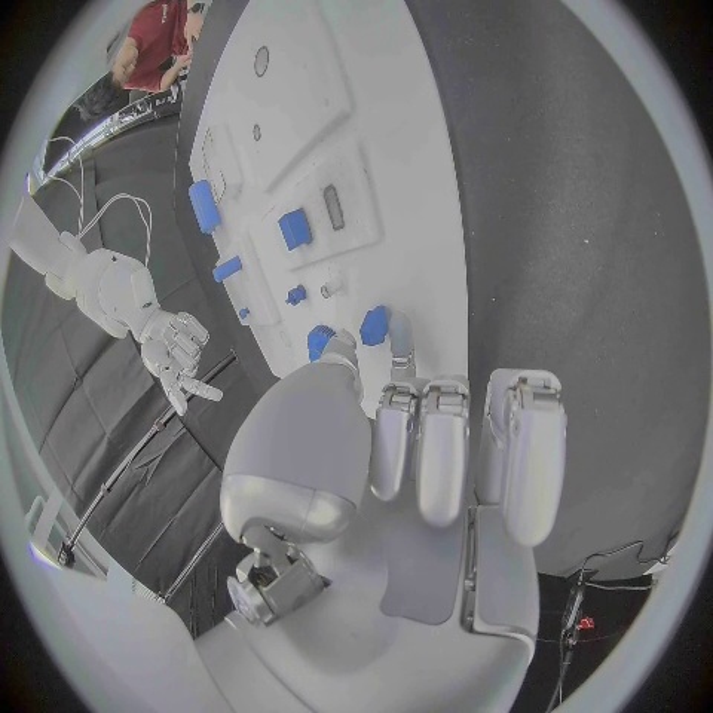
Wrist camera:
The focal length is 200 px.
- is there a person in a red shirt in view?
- yes, someone in a red shirt is at the top left.
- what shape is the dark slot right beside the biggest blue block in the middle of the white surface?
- a long narrow rectangle
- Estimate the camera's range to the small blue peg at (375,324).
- 5.3 inches
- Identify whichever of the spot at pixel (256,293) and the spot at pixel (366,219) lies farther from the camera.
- the spot at pixel (256,293)
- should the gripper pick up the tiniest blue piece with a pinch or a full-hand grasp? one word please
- pinch
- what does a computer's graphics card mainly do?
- it mainly renders the images and video shown on the screen.
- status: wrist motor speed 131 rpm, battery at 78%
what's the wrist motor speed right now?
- the wrist motor speed is 131 rpm.
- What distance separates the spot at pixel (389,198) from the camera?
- 4.1 inches
